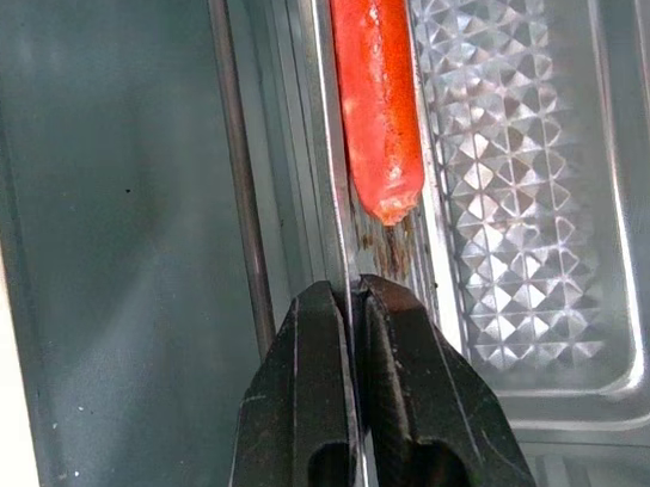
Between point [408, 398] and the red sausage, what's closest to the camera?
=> point [408, 398]
